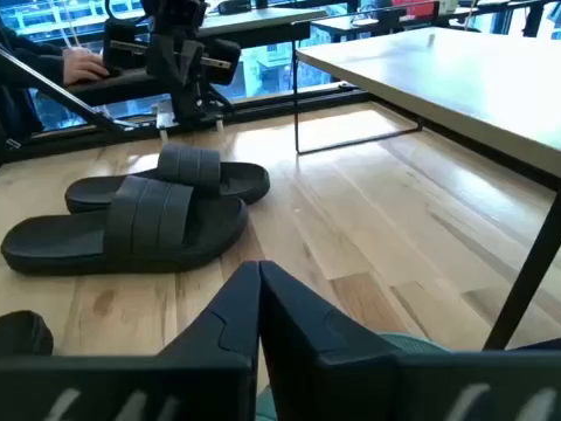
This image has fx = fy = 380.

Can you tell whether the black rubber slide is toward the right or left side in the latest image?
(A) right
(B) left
B
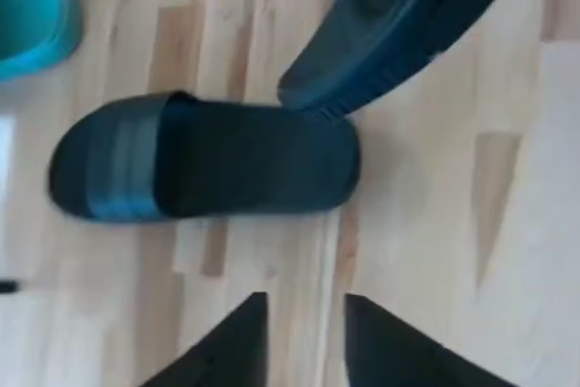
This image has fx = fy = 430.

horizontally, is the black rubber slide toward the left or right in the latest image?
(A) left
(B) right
A
